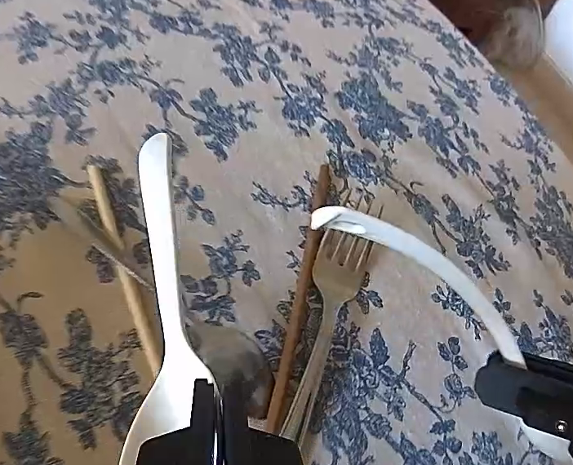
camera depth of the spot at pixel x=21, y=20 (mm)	287
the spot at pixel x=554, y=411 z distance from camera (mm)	148
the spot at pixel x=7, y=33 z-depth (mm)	274
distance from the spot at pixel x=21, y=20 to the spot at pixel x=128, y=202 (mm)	174
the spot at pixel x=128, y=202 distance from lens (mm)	235
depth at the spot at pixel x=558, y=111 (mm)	1578
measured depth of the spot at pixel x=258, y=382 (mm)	207
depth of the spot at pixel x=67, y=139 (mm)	244
